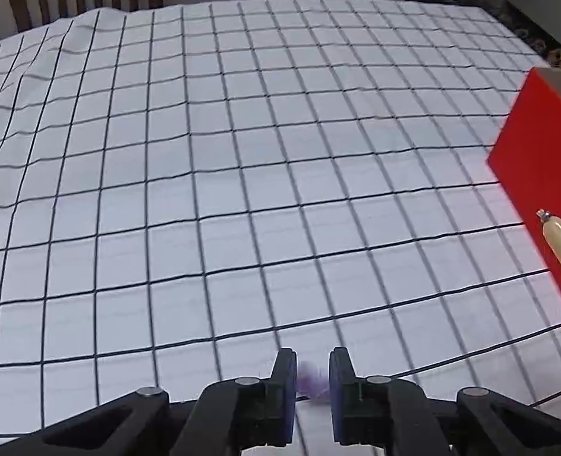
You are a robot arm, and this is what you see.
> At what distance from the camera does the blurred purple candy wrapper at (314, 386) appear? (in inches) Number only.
9.3
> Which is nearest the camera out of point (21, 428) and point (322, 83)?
point (21, 428)
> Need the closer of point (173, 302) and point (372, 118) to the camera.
point (173, 302)
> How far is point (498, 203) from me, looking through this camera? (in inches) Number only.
13.2
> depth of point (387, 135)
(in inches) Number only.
14.8
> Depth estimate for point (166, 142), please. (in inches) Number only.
14.1
